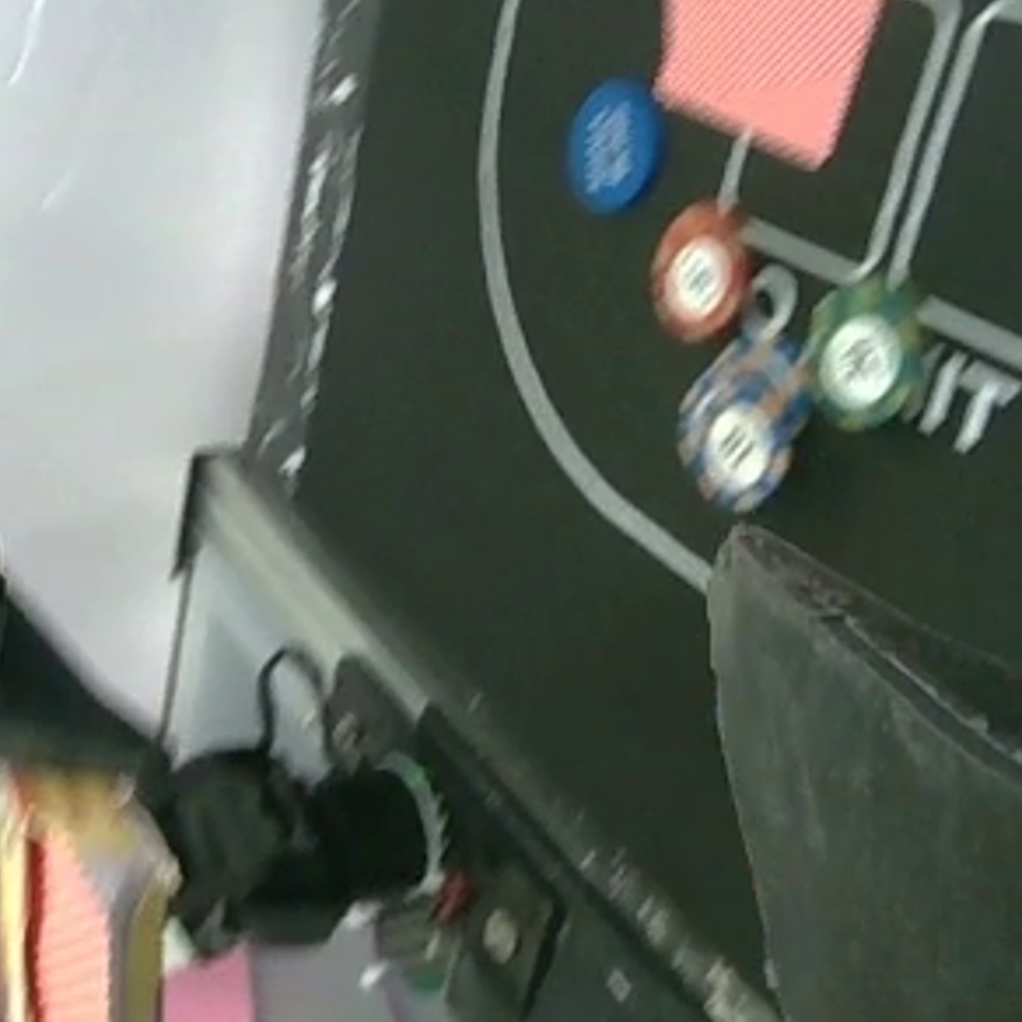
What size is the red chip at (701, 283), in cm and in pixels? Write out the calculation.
Physical size: about 4.9 cm
Edge pixels: (701, 204), (701, 341)
Size in the image = 341 - 204 = 137 px
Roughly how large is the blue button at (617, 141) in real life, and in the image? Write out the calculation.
Physical size: about 4.9 cm
Edge pixels: (617, 82), (617, 208)
Size in the image = 208 - 82 = 126 px
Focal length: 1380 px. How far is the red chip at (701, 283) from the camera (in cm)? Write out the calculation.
Distance = focal length * physical size / size in the image = 1380 * 4.9 / 137 = 49.4 cm
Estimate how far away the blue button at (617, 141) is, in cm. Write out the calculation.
Distance = focal length * physical size / size in the image = 1380 * 4.9 / 126 = 53.7 cm
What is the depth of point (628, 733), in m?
0.550
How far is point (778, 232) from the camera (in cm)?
47.2
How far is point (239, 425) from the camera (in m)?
0.878
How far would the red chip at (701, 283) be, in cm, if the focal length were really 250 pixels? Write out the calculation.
Distance = focal length * physical size / size in the image = 250 * 4.9 / 137 = 8.9 cm
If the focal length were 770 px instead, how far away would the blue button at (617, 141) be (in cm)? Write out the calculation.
Distance = focal length * physical size / size in the image = 770 * 4.9 / 126 = 29.9 cm
